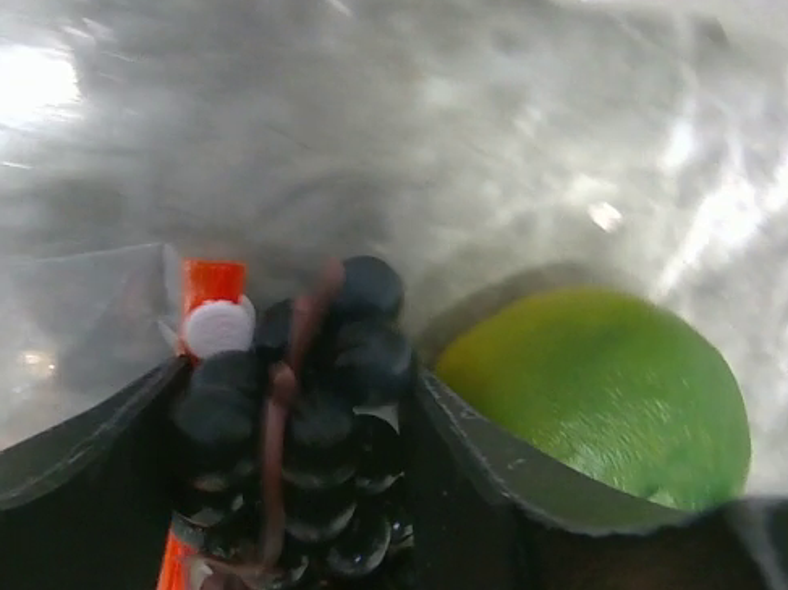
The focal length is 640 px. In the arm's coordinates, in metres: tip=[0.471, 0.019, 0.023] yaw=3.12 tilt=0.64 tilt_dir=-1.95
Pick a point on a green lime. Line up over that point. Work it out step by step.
Green lime: pixel (596, 375)
Where the gripper would land: (293, 375)
Gap right in the picture ~ 0.054 m
Gap up in the picture ~ 0.010 m
Picture right, in the arm's axes = (cos(yaw), sin(yaw)) = (cos(3.12), sin(3.12)) = (-1.000, 0.022)
Picture up, in the arm's axes = (-sin(yaw), cos(yaw)) = (-0.022, -1.000)
Move = gap right * picture right + gap up * picture up = 0.054 * (-1.000, 0.022) + 0.010 * (-0.022, -1.000) = (-0.054, -0.009) m
Goal = tip + move = (0.471, 0.019) + (-0.054, -0.009) = (0.417, 0.010) m
Length of the move = sqrt((-0.054)**2 + (-0.009)**2) = 0.055 m
Lined up before the move (within 0.02 m)? 0.055 >= 0.02, so no
